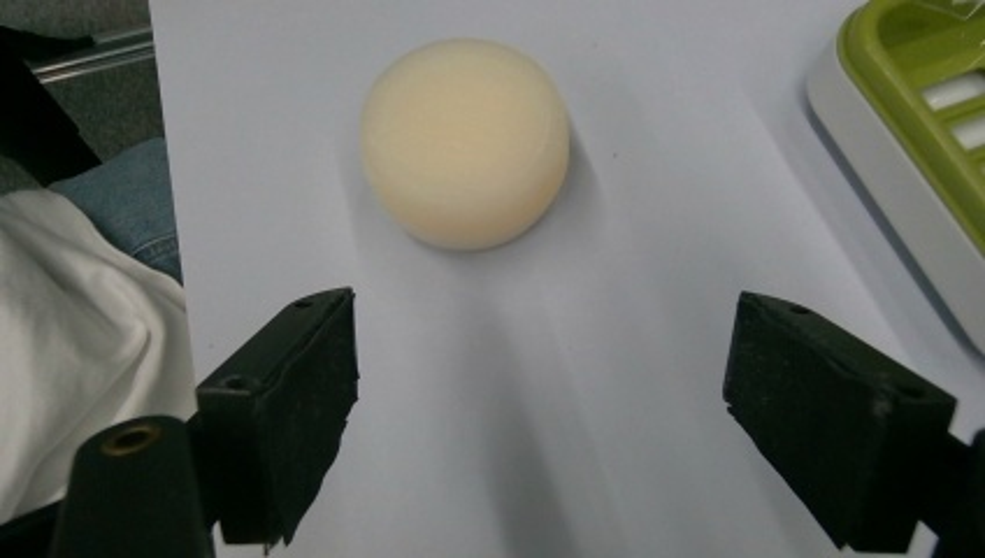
Would you say the round cream-white soap bar at x=465, y=142 is wider than 30 mm?
Answer: Yes.
What depth does the camera see the round cream-white soap bar at x=465, y=142 at? Answer in millimeters.
Answer: From the viewpoint of this photo, the round cream-white soap bar at x=465, y=142 is 144 mm away.
